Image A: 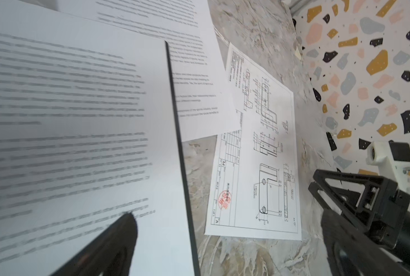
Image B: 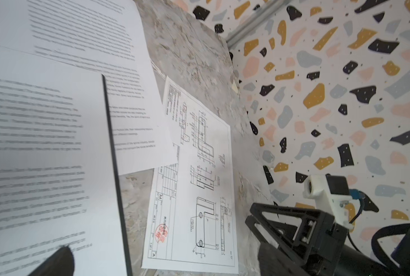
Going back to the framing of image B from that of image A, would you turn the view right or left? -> right
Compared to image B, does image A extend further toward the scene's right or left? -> left
